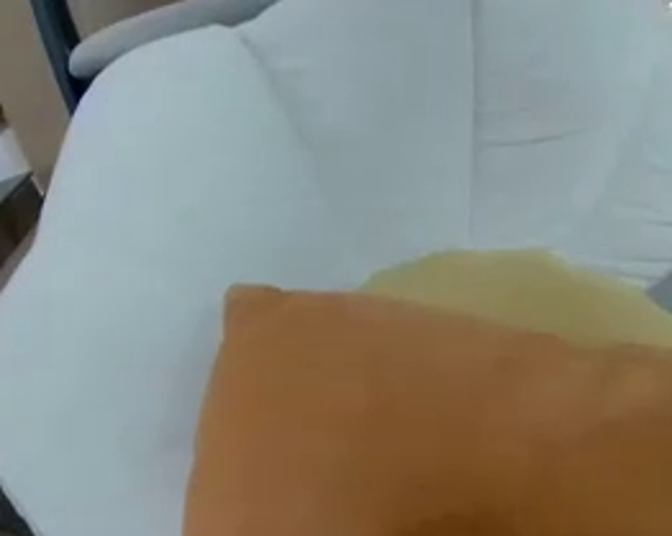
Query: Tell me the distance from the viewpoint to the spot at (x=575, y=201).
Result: 39.6 centimeters.
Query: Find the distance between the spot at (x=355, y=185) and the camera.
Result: 37.5 centimeters.
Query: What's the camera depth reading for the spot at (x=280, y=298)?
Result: 20.3 centimeters.
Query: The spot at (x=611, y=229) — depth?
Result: 38.4 centimeters.
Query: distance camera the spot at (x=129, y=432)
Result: 20.7 centimeters.
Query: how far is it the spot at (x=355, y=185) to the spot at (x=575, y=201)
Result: 24.9 centimeters.
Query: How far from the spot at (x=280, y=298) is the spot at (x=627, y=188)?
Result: 40.4 centimeters.
